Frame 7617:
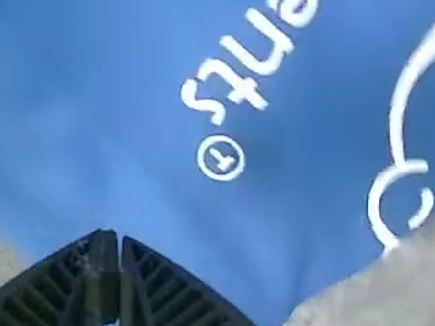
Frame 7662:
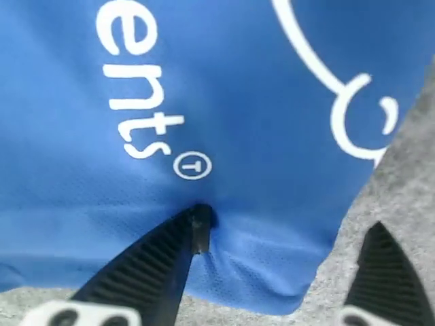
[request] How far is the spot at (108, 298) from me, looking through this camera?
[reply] About 3.2 in
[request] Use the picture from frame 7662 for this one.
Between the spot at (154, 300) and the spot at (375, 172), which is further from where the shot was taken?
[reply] The spot at (375, 172)
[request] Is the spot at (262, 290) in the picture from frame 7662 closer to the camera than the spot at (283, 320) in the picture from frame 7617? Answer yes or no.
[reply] Yes
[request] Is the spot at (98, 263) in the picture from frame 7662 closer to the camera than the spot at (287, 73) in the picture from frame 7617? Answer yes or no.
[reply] Yes
